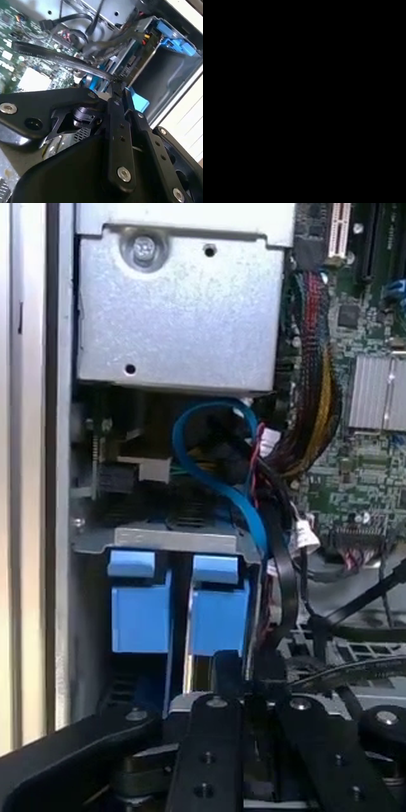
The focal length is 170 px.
(1) How much is the distance from pixel [152, 75] to pixel [154, 99] in millimeters?
Solution: 60 millimetres.
(2) Depth to pixel [46, 39], please. Give it in millimeters.
Solution: 286 millimetres.
(3) What distance is pixel [125, 128] from the camera at in millimeters?
Solution: 92 millimetres.
(4) Say whether pixel [76, 162] sits closer to the lens than pixel [154, 99] does. True or false?
Solution: True.
(5) does pixel [108, 20] sit closer to the lens than pixel [165, 19] does
True or false?
Solution: False.
